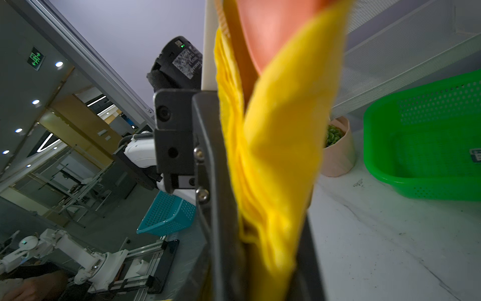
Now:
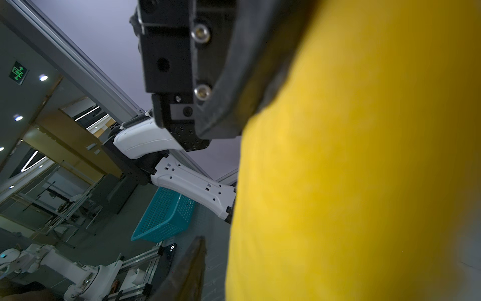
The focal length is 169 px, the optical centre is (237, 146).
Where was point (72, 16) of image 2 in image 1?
[87, 17]
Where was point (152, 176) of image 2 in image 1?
[157, 183]
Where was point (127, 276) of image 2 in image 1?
[132, 265]
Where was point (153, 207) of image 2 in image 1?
[159, 202]
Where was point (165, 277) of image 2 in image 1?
[167, 271]
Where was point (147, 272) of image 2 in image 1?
[151, 263]
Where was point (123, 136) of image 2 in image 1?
[134, 148]
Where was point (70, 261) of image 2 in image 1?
[80, 248]
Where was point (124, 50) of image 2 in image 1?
[136, 51]
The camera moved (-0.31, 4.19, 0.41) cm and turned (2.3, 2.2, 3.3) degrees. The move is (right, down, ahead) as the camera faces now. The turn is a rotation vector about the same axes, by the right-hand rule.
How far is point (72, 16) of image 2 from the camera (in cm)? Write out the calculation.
Match in image 1: (87, 17)
Lens distortion: small, but non-square pixels can throw off triangulation
Estimated depth ≈ 48.8 cm
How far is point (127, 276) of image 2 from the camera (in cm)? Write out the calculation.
Match in image 1: (132, 265)
Lens distortion: small, but non-square pixels can throw off triangulation
Estimated depth ≈ 70.8 cm
